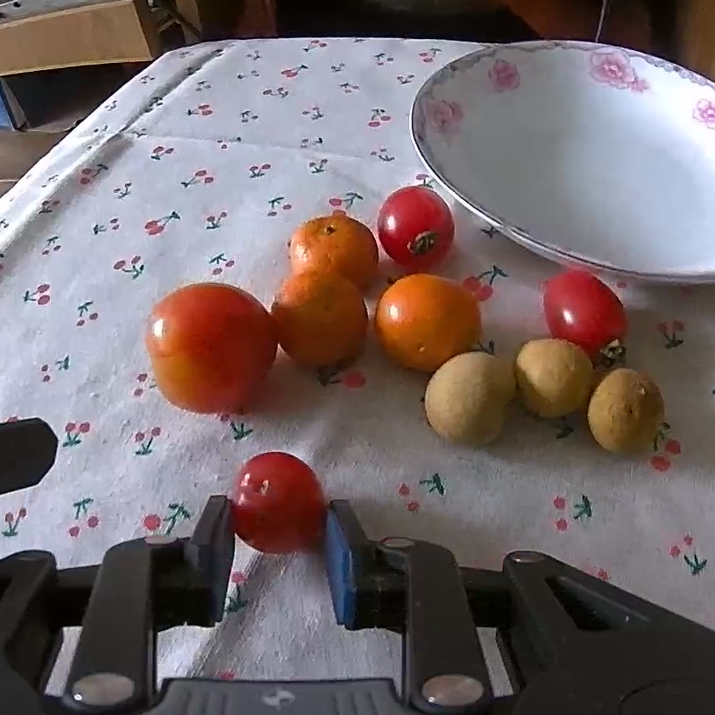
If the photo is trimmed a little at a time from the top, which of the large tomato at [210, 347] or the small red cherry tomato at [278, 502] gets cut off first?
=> The large tomato.
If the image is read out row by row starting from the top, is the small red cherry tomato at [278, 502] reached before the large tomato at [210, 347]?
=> No.
